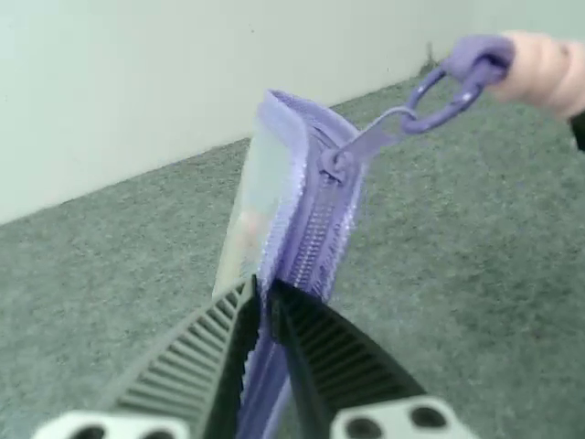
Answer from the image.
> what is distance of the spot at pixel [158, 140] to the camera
Approx. 491 mm.
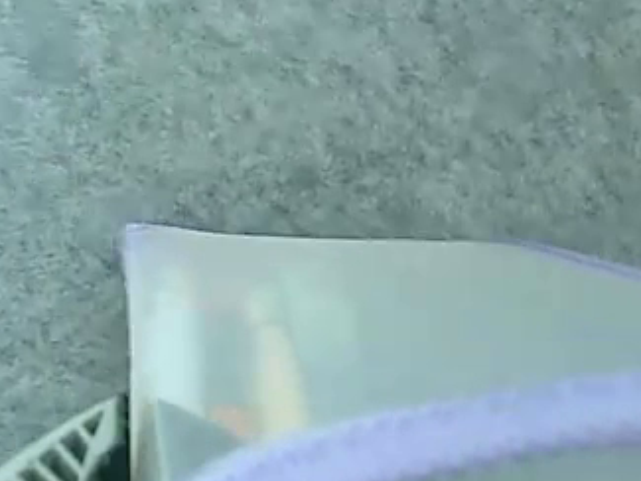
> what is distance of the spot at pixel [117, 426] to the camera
Approx. 131 mm.
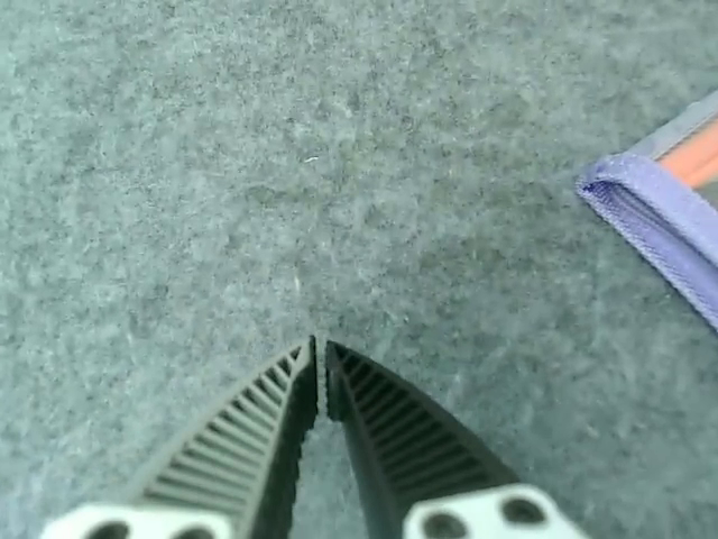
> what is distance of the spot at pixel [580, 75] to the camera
Approx. 186 mm.
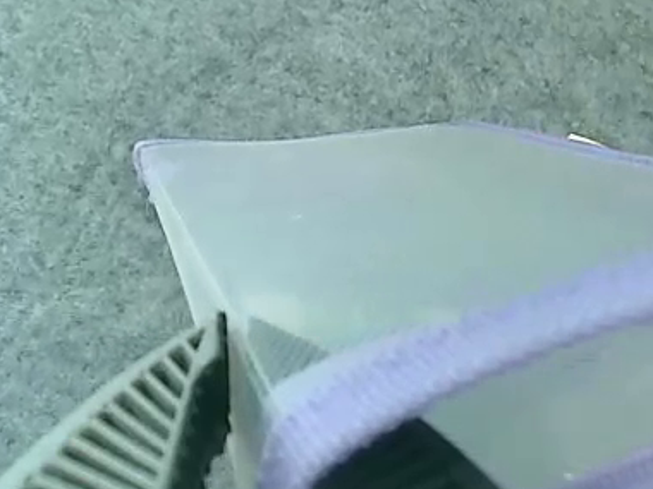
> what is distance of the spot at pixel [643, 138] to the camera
Approx. 355 mm.
